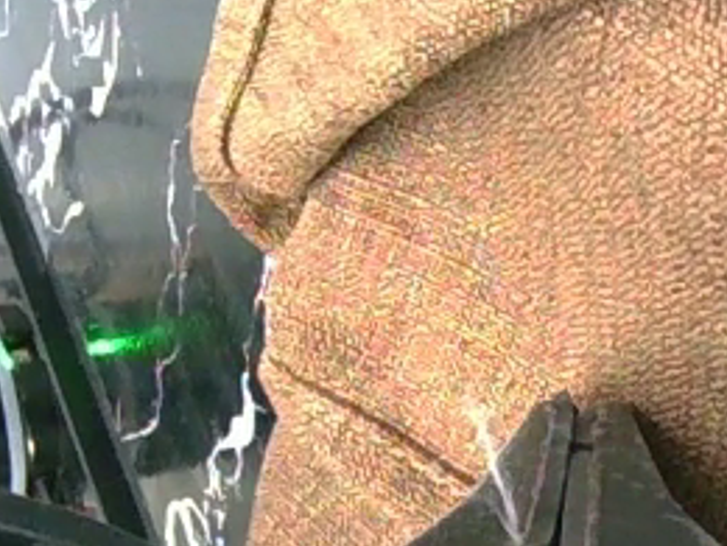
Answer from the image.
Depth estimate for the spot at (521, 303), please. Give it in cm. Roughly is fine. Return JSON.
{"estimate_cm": 14}

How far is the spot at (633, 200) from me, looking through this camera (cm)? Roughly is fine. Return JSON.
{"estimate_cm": 12}

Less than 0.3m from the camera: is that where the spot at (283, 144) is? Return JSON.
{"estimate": true}

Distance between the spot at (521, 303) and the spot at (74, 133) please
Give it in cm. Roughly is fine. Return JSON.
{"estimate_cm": 24}

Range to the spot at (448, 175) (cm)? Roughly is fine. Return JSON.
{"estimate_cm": 15}

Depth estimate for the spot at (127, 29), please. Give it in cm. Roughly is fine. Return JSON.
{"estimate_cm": 31}

